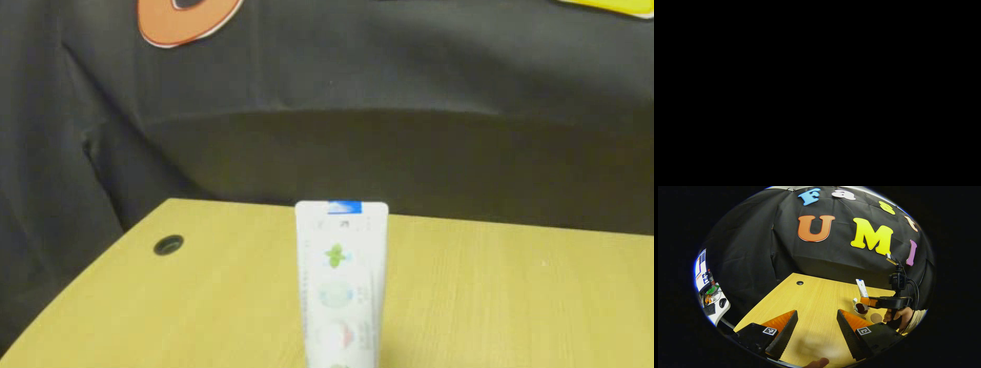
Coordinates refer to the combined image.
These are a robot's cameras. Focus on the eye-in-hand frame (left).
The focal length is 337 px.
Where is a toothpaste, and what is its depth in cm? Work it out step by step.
Location: (341, 340)
Endpoints: (305, 353), (379, 353)
Apparent size = 379 - 305 = 74 px
True size ≈ 2.7 cm
Depth = focal length · true size / apparent size = 337 · 2.7 / 74 = 12.3 cm
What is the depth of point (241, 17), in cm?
37.2
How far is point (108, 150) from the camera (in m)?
0.582
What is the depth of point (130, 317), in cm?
33.9
